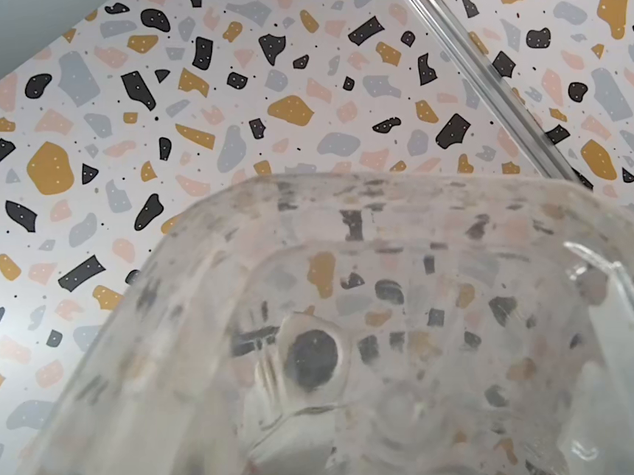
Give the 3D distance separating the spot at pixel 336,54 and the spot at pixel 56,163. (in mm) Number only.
403
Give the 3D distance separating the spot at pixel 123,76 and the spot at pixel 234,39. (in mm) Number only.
158
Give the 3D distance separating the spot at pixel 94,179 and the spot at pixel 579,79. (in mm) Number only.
649
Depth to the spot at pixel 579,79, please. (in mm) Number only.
559
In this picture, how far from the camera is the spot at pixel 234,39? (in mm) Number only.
731
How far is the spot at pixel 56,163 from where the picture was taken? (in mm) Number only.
729
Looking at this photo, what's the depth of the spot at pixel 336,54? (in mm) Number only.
727
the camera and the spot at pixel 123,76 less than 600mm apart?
No.
